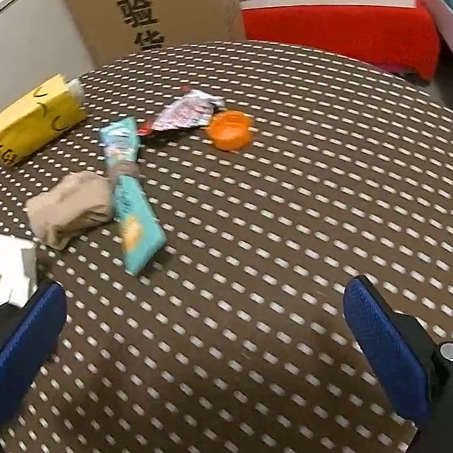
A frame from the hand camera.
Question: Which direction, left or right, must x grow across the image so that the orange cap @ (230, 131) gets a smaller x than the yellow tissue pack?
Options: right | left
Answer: left

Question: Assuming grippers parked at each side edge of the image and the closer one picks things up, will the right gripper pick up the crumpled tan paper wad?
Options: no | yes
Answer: no

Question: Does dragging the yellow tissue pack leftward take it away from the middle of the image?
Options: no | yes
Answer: yes

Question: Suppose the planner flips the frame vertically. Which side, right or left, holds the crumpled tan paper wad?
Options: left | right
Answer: left

